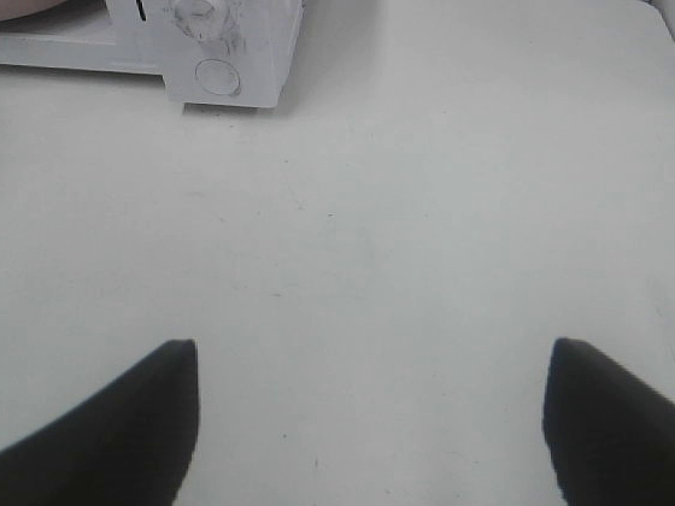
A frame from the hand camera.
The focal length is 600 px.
What do the fingertips have to move, sideways, up/down and forward/back, to reach the round knob near (201, 11) in inches? Positive means right and down and forward. -> -4.5, -2.4, 14.0
Robot self-check: advance 30 inches in gripper direction; still short of the round button near (218, 77)? (Y/N) -> N.
how much to move the arm left or right and up or down so it lines up with the round button near (218, 77)
I need it in inches. Positive means right and down. -> -4.7, -0.4
